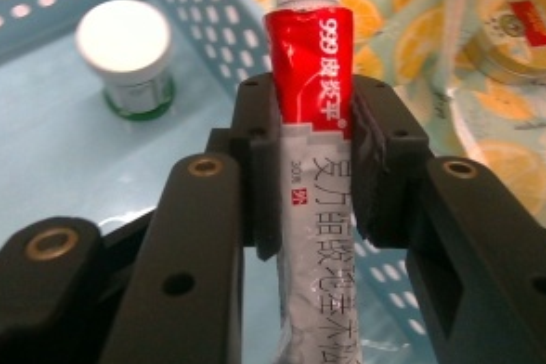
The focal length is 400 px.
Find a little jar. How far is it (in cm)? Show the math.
Position in the image: (123, 32)
Endpoints: (87, 62), (169, 57)
Apparent span = √((169 − 87)² + (62 − 57)²) = 82 px
Physical span ≈ 3.5 cm
Depth = focal length × physical span / apparent span = 400 × 3.5 / 82 = 17.1 cm
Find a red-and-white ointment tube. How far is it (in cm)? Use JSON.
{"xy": [309, 23], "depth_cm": 9.2}
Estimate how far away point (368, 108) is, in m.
0.095
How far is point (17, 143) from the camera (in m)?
0.215
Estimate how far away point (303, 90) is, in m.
0.095
